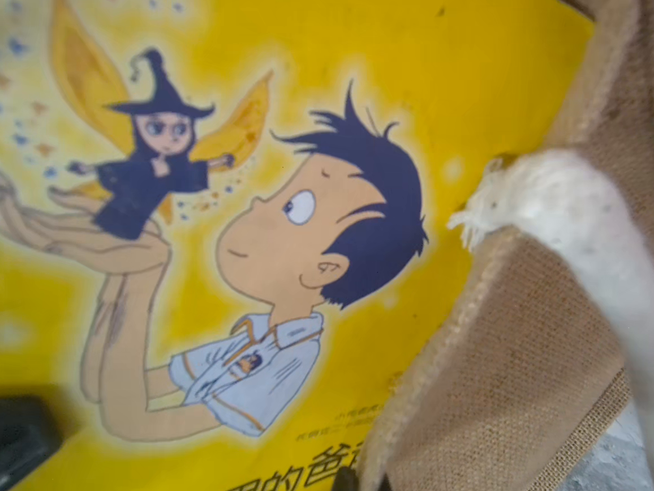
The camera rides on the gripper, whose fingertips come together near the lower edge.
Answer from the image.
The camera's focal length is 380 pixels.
Give the sideways, vertical and forward/back distances from the fingertips to the yellow cover at [197, 271]. -> left by 3.1 centimetres, up by 5.6 centimetres, forward by 0.0 centimetres
